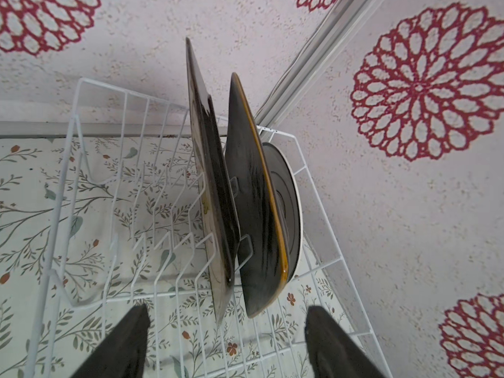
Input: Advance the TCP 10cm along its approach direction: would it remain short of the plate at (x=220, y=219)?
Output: no
